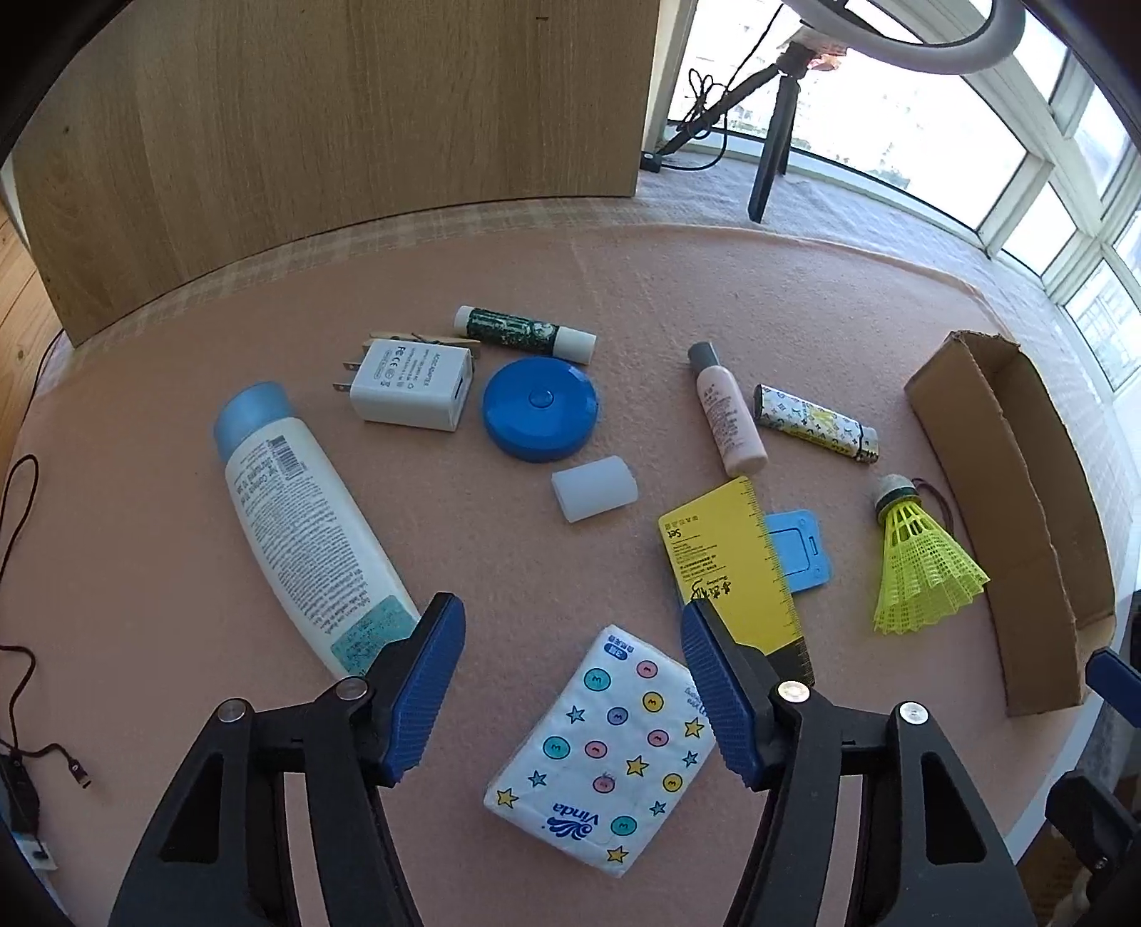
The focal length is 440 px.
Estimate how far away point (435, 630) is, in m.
0.094
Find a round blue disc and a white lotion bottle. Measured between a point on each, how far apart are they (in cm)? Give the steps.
Round blue disc: at (540, 403), depth ≈ 18.4 cm
White lotion bottle: at (731, 423), depth ≈ 18.5 cm
Offset across the image ≈ 8.4 cm
Depth offset = 18.5 - 18.4 = 0.1 cm
Distance = √(offset across the image² + depth offset²) = √(8.4² + 0.1²) = 8.4 cm
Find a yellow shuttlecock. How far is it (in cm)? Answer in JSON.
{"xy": [933, 577], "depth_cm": 13.6}
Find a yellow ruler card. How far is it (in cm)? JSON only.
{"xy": [722, 558], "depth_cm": 16.7}
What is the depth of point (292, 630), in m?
0.143
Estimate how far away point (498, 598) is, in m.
0.161
